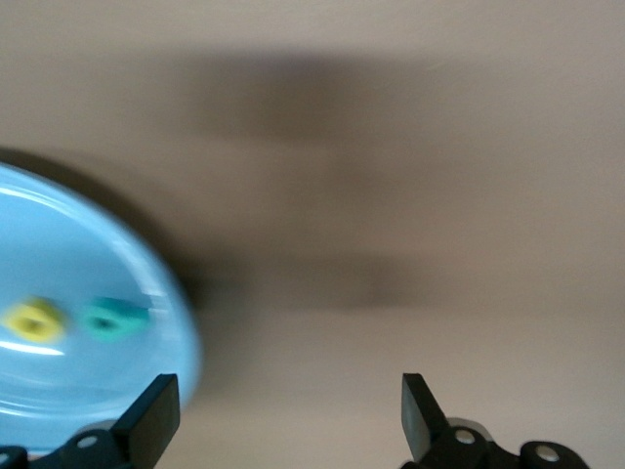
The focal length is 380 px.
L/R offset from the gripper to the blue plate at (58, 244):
4.8 inches left
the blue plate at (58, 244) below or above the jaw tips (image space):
above
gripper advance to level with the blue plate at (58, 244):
1.2 inches
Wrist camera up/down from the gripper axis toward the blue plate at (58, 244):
up
